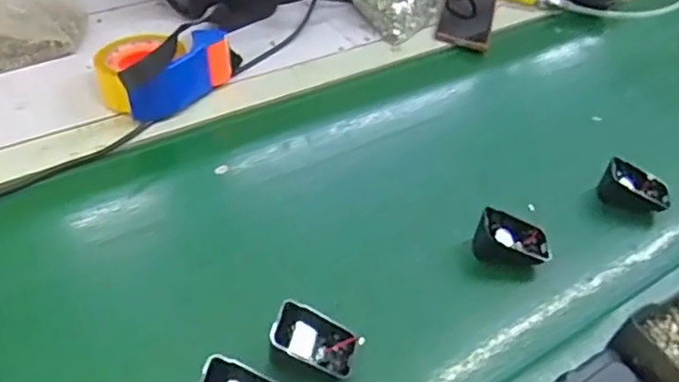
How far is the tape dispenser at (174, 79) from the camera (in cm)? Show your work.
Edges: (101, 94), (235, 53)
True size ~ 16.7 cm
Apparent size = sqrt((235 - 101)**2 + (94 - 53)**2) = 140 px
Focal length ~ 620 px
Depth = focal length * true size / apparent size = 620 * 16.7 / 140 = 74.0 cm
